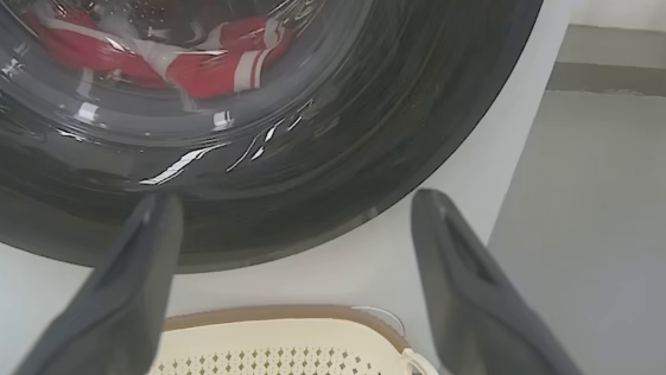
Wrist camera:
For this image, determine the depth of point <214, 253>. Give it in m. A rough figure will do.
Maybe 0.44 m.

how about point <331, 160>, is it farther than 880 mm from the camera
no

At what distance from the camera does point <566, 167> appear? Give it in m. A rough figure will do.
Its depth is about 1.12 m.

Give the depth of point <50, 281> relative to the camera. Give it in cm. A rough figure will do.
49 cm.

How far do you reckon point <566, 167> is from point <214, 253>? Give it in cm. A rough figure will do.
Approximately 87 cm.

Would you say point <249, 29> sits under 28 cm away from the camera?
no

